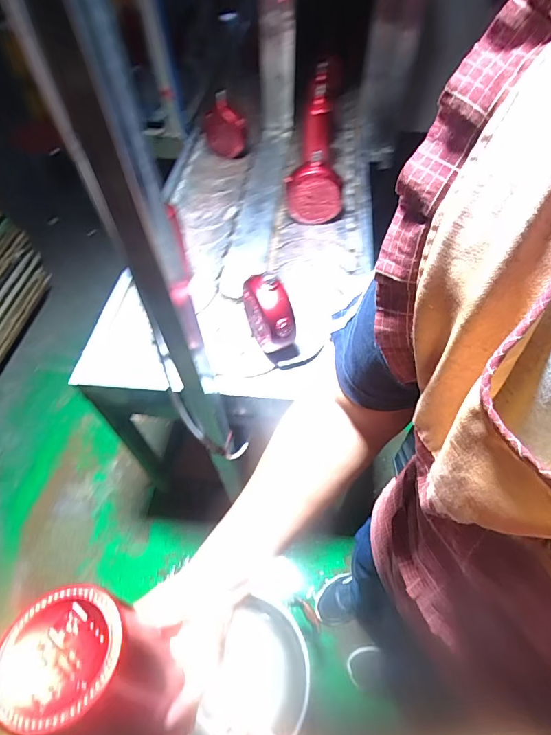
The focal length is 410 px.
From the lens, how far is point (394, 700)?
958mm

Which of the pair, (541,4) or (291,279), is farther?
(291,279)

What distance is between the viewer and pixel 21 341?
153.1 cm

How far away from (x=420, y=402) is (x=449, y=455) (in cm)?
5.4

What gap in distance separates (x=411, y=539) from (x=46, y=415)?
1358mm

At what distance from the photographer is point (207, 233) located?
38.91 inches

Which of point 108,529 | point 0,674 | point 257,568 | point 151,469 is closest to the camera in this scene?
point 0,674

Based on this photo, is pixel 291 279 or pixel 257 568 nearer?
pixel 257 568

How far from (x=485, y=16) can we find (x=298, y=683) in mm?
1982

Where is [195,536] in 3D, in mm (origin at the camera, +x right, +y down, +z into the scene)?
(-237, 500, 1202)

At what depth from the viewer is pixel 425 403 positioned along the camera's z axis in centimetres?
26.0

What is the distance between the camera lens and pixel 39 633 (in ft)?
0.782

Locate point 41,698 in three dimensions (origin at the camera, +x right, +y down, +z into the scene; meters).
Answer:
(-0.123, 0.174, 0.214)

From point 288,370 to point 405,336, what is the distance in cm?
49.4

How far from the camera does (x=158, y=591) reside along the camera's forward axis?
374 mm

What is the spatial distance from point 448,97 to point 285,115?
4.400 ft

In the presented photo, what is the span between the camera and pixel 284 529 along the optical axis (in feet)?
1.189

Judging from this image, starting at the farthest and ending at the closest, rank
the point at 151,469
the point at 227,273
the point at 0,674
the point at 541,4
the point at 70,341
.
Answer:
the point at 70,341
the point at 151,469
the point at 227,273
the point at 0,674
the point at 541,4

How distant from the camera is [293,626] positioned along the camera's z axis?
0.904m

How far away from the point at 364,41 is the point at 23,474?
5.457 feet

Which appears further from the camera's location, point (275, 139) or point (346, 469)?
point (275, 139)

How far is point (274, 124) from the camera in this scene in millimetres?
1296

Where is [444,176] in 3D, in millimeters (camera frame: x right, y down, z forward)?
(82, -93, 198)
